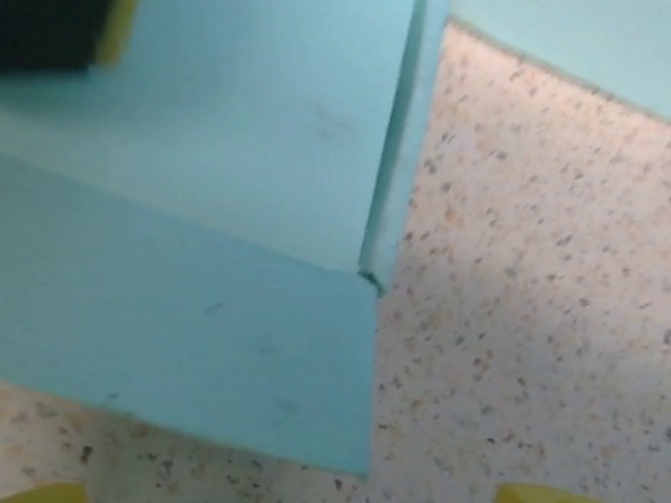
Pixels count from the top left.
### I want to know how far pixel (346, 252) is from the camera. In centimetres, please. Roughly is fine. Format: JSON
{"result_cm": 12}

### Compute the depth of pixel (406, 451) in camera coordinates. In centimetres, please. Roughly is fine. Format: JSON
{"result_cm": 15}

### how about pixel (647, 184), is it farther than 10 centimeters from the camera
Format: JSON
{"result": true}

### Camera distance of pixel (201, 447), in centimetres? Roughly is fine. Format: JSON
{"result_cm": 13}

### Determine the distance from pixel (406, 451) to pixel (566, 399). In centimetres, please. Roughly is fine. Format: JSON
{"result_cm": 6}

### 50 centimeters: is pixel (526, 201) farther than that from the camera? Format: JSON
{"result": false}

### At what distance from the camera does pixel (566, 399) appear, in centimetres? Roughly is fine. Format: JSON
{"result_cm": 18}

